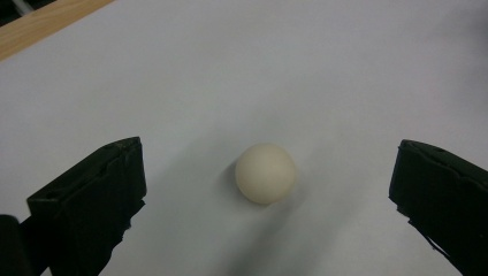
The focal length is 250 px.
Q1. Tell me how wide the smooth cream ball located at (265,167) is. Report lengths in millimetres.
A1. 38 millimetres

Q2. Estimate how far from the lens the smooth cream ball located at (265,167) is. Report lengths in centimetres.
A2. 15.2 centimetres

